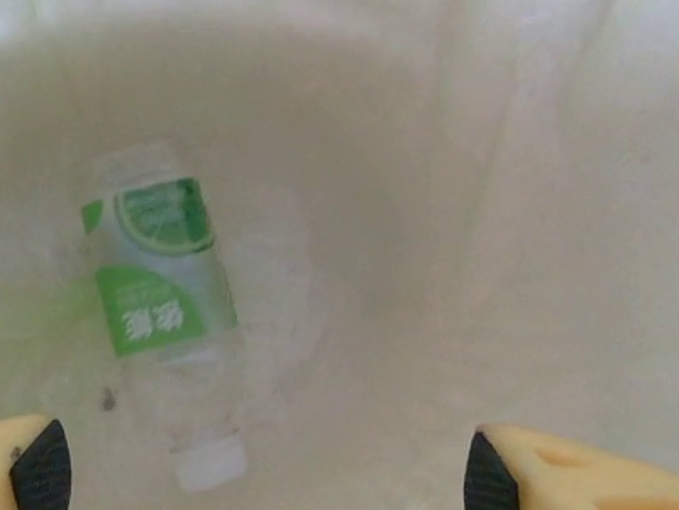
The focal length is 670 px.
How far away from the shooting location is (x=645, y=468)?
0.270 feet

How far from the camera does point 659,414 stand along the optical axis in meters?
0.175

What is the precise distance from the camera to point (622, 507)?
76 mm

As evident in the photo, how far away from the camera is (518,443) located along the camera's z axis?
0.087 metres

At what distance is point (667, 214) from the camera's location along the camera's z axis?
180mm

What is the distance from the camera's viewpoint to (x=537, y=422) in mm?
196

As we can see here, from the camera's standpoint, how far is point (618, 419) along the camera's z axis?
0.182 m

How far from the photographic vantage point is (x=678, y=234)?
178 millimetres
